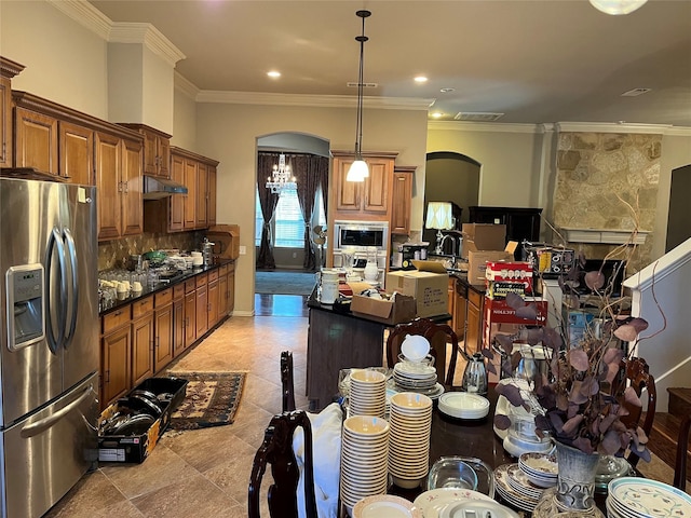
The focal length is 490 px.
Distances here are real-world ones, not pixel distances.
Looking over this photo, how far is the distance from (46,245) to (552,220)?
25.4 ft

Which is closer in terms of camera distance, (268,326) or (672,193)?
(268,326)

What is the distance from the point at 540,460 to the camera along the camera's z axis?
5.23ft

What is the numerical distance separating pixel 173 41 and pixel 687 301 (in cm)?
510

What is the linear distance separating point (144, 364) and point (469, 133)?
659 centimetres

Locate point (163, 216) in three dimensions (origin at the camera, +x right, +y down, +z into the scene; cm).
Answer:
(-205, -48, 554)

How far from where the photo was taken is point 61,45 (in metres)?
3.90

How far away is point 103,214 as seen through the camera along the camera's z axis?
399 cm

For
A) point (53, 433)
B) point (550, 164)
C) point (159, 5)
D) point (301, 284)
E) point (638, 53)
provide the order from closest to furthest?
point (53, 433)
point (159, 5)
point (638, 53)
point (550, 164)
point (301, 284)

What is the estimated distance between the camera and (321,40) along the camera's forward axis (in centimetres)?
468

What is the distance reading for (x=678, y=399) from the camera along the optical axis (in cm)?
363

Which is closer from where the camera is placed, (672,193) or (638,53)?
(638,53)

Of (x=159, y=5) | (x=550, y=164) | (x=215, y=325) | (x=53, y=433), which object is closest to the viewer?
(x=53, y=433)

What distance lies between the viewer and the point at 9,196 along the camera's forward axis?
7.47 feet

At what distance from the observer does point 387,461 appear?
1456 millimetres

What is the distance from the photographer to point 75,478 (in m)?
2.85

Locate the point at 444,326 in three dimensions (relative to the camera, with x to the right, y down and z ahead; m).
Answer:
(0.56, 0.38, 2.79)

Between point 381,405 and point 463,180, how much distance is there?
8467 millimetres

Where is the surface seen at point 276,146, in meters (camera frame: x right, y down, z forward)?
(-1.70, -2.81, 12.23)

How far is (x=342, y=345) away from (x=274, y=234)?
9.74 m

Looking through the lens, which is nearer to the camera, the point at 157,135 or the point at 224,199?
the point at 157,135

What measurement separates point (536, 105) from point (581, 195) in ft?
7.00

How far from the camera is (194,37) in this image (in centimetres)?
470
